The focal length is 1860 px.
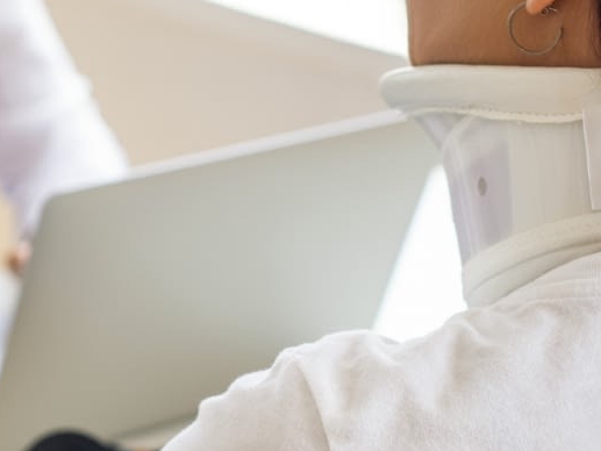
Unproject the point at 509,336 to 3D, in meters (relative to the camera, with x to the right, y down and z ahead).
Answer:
(0.09, 0.05, 0.79)

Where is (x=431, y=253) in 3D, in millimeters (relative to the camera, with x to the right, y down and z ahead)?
(102, 22, 1472)

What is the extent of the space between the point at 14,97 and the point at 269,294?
0.73 meters

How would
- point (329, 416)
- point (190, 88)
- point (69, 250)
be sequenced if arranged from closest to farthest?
point (329, 416), point (69, 250), point (190, 88)

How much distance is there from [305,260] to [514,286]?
0.46 metres

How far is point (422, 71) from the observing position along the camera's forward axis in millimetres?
929

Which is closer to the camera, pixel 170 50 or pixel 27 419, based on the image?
pixel 27 419

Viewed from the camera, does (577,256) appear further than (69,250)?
No

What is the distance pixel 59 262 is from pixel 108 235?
0.04 meters

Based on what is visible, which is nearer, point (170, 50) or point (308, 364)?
point (308, 364)

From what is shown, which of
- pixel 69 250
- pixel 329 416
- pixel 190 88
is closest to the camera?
pixel 329 416

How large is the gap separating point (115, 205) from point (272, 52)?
97cm

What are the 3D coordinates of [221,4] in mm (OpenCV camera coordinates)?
(-94, -263, 2211)

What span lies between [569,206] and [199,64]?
147cm

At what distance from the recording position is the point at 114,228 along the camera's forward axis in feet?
4.00

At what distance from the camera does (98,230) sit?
3.98 feet

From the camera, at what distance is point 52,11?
8.49 feet

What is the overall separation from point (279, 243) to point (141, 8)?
1129mm

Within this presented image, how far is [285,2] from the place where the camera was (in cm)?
217

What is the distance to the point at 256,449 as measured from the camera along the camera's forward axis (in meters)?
0.76

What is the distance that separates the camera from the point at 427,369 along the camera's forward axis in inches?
30.7

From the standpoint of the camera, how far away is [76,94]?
6.61 ft

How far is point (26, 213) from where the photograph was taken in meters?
1.96
